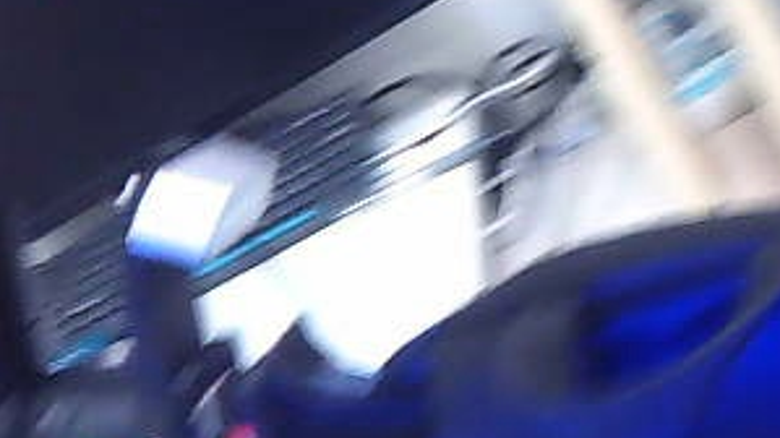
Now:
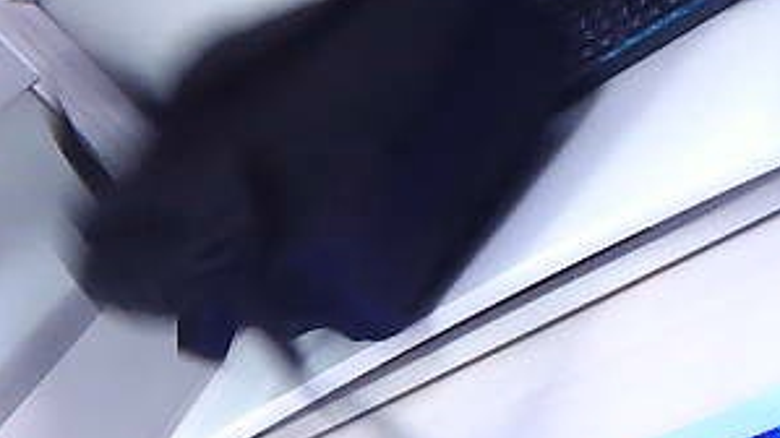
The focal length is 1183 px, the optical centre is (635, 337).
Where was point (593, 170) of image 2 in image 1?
hidden
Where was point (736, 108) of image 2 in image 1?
hidden
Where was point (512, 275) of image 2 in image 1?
out of view
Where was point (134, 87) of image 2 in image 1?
out of view
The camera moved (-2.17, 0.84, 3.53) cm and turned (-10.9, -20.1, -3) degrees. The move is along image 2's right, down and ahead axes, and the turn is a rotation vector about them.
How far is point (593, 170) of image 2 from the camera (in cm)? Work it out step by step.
Match in image 1: hidden, so can't triangulate
Estimated depth ≈ 84.1 cm
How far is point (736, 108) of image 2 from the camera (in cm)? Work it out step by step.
Match in image 1: hidden, so can't triangulate
Estimated depth ≈ 75.4 cm
